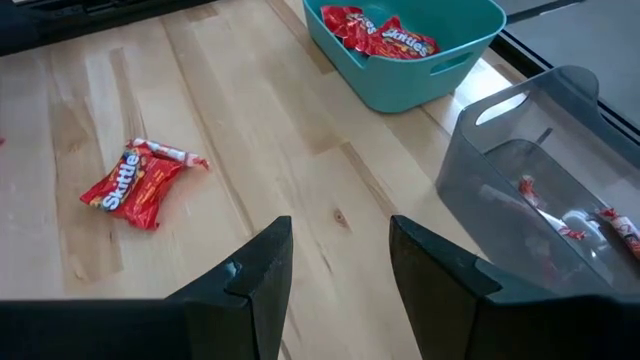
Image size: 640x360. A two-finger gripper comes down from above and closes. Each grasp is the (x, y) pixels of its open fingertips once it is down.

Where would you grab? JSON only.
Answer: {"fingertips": [[108, 169], [179, 193]]}

